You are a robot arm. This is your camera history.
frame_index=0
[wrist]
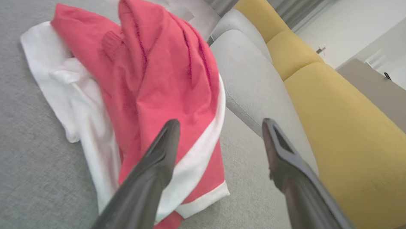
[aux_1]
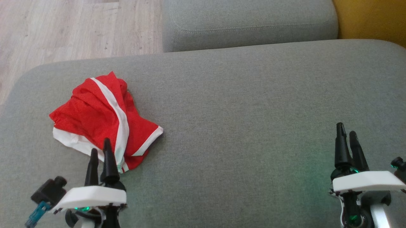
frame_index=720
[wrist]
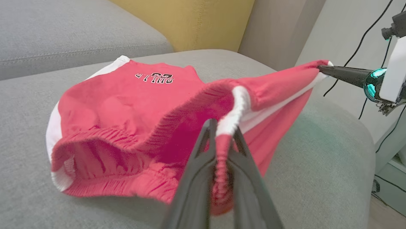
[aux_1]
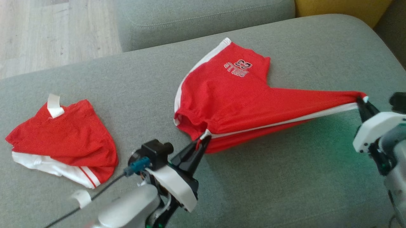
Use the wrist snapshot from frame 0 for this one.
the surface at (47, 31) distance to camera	192 mm
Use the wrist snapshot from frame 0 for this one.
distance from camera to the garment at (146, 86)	155 mm
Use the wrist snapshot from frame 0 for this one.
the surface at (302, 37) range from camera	2745 mm
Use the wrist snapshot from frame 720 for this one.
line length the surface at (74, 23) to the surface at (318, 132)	617 mm
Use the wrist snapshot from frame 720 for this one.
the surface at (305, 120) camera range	376 mm
